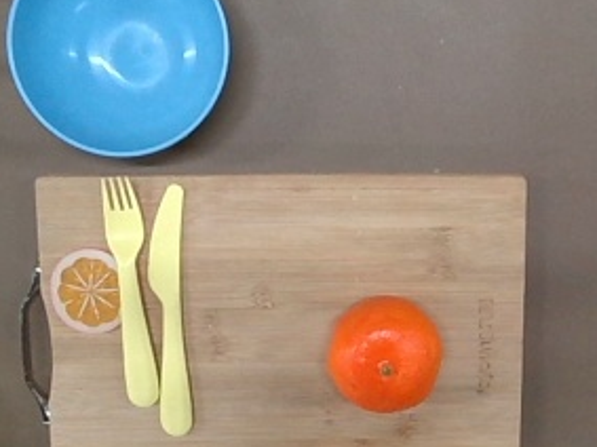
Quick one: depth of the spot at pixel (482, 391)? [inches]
21.9 inches.

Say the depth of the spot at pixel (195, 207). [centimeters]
55.8 centimeters.

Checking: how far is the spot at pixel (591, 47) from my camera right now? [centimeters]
53.6 centimeters.

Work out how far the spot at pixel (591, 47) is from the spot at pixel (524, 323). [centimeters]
19.5 centimeters.

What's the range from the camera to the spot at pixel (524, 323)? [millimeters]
563 millimeters.

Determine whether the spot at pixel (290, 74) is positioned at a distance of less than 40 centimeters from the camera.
No.

